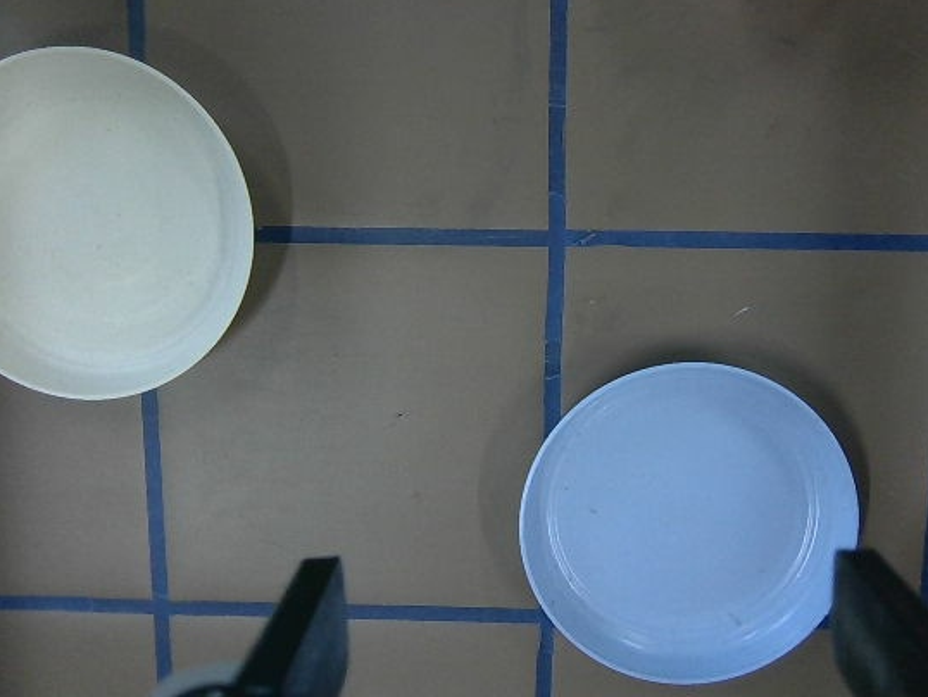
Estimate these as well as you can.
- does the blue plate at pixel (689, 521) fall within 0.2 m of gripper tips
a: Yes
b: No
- b
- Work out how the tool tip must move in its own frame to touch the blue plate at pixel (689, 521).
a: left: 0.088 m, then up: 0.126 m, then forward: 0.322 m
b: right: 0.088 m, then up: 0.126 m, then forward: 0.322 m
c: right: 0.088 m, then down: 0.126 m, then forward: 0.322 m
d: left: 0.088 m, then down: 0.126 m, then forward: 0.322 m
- c
